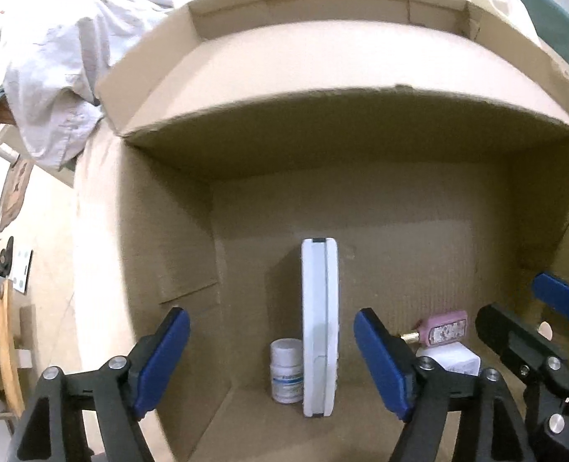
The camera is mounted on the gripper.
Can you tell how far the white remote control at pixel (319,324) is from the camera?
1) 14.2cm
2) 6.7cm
1
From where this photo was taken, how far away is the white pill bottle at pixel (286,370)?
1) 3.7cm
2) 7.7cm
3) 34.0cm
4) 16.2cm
4
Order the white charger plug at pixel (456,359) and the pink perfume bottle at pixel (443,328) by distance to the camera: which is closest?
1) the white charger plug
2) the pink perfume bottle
1
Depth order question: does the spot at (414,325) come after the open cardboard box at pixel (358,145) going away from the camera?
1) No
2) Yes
2
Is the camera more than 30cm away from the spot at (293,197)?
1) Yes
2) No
2
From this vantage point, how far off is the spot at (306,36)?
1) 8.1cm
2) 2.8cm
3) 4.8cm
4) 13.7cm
4
